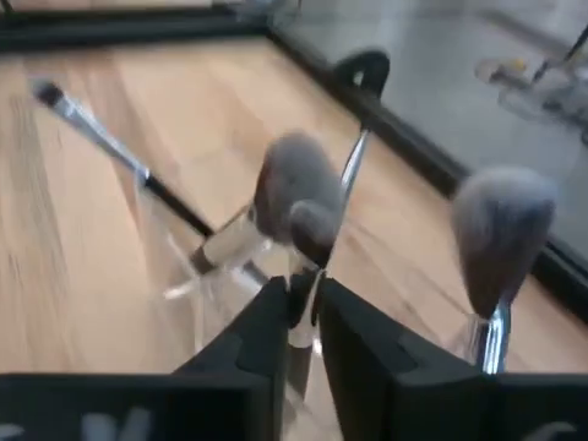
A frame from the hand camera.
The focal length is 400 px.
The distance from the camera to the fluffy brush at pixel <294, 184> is 0.3 ft.
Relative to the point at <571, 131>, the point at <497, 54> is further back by 2.2 ft.
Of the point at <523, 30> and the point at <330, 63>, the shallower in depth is the point at <330, 63>.
